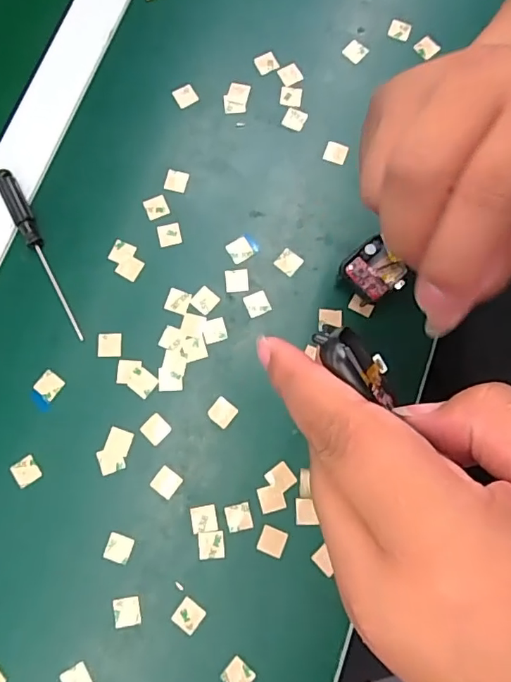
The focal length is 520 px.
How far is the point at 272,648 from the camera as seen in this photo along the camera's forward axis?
31.9 cm

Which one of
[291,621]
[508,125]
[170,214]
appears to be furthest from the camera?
[170,214]

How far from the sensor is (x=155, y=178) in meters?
0.363

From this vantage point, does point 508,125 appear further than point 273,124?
No

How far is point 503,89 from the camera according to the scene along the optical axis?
17.0cm

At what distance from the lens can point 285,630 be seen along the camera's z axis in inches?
12.63

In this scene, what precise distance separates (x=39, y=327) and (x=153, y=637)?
20.6 cm

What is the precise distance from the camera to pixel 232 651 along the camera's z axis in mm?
318

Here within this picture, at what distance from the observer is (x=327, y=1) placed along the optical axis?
39.6 centimetres

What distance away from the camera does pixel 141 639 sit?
0.316 metres

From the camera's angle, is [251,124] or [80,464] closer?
[80,464]

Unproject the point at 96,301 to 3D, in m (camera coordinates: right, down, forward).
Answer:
(-0.110, -0.028, 0.348)

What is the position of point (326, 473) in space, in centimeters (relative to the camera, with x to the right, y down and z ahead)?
(2.0, 3.7, 15.0)

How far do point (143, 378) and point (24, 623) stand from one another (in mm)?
162

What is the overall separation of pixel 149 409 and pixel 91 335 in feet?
0.212

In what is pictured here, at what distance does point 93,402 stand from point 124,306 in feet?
0.221

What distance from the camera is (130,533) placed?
0.326 m

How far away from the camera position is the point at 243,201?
364 mm

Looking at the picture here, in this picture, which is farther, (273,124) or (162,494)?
(273,124)

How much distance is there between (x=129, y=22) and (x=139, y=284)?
214 millimetres

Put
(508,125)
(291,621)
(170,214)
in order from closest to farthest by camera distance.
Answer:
(508,125)
(291,621)
(170,214)

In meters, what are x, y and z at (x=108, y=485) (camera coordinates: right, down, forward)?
(-0.095, 0.091, 0.329)

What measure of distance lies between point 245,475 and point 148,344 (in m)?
0.106
